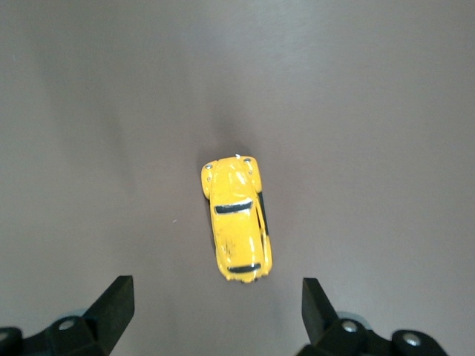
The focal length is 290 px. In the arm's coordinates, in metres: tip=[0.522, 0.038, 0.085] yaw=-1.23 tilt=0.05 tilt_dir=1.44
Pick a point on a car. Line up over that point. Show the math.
Car: at (237, 228)
Spot straight below the gripper: (227, 250)
Error right in the image ≈ 0.008 m
Error up in the image ≈ 0.017 m
Image right, in the arm's axes = (cos(yaw), sin(yaw)) = (cos(-1.23), sin(-1.23)) = (0.334, -0.942)
Image up, in the arm's axes = (-sin(yaw), cos(yaw)) = (0.942, 0.334)
Move = error right × image right + error up × image up = 0.008 × (0.334, -0.942) + 0.017 × (0.942, 0.334) = (0.019, -0.002) m
Target = tip + move = (0.522, 0.038) + (0.019, -0.002) = (0.541, 0.036) m
Distance to move = √(0.019² + (-0.002)²) = 0.019 m
Lined up before moving (within 0.02 m)? 0.019 < 0.02, so yes
